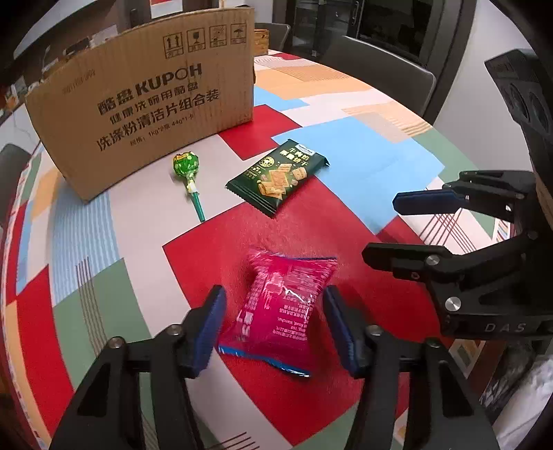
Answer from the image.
In this photo, of pixel (194,279) and pixel (343,229), the one closer to the camera is pixel (194,279).
Comparing how far pixel (205,109) and pixel (292,312) are from the camera, the farther is pixel (205,109).
Pixel (213,378) lies at roughly 4.2in from the camera.
Going straight from pixel (343,229) to pixel (202,361) covers 5.5in.
Of the pair pixel (452,195) and pixel (202,361), the one farther out is pixel (452,195).
